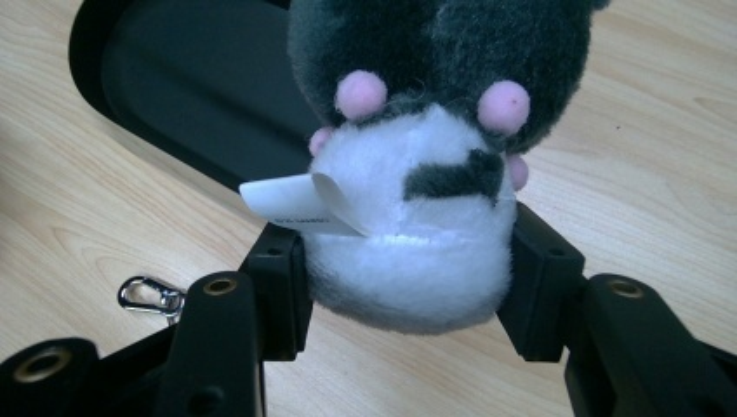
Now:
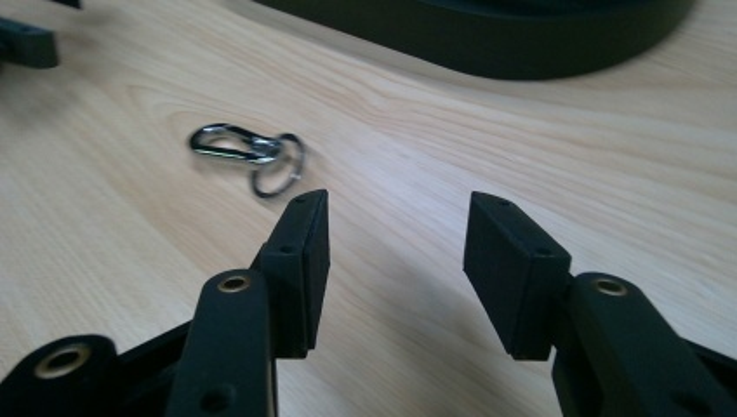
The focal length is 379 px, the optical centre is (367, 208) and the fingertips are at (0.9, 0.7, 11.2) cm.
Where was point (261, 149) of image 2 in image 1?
[174, 302]
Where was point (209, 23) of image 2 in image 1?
[102, 157]
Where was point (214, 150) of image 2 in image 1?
[137, 306]
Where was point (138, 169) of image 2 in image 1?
[87, 310]
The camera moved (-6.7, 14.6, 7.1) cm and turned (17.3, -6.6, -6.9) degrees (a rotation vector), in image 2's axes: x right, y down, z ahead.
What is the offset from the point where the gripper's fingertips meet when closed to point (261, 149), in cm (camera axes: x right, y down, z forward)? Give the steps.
In image 1: (174, 302)
Lens distortion: small
Corrected for the turn = (174, 302) rotated by (-17.3, 6.6, 6.9) degrees = (190, 403)
Parallax in y = 403 - 149 = 254 px
Pixels from centre = 403 - 208 = 195 px
Depth = (focal length * move down - pixels from centre * move ahead) / parallax = (379 * 14.6 - 195 * 7.1) / 254 = (5533.4 - 1384.5) / 254 = 4148.9 / 254 = 16.3 cm
Right of the camera = (x - centre x) * depth / focal length = (261 - 367) * 16.3 / 379 = -4.6 cm
Down from the camera = (y - centre y) * depth / focal length = (149 - 208) * 16.3 / 379 = -2.5 cm
Offset = (right, down, depth) - fingertips = (-4.6, -2.5, 16.3) - (0.9, 0.7, 11.2) = (-5.5, -3.2, 5.1) cm
Between the fingers? no
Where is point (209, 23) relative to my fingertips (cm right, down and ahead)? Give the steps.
In image 1: (102, 157)
Lens distortion: small
Corrected for the turn = (102, 157) rotated by (-17.3, 6.6, 6.9) degrees = (164, 245)
Parallax in y = 245 - 23 = 222 px
Pixels from centre = 245 - 208 = 37 px
Depth = (focal length * move down - pixels from centre * move ahead) / parallax = (379 * 14.6 - 37 * 7.1) / 222 = (5533.4 - 262.7) / 222 = 5270.7 / 222 = 23.7 cm
Right of the camera: about -10.0 cm
Down from the camera: about -11.7 cm
Offset = (right, down, depth) - fingertips = (-10.0, -11.7, 23.7) - (0.9, 0.7, 11.2) = (-10.9, -12.4, 12.5) cm
Between the fingers? no
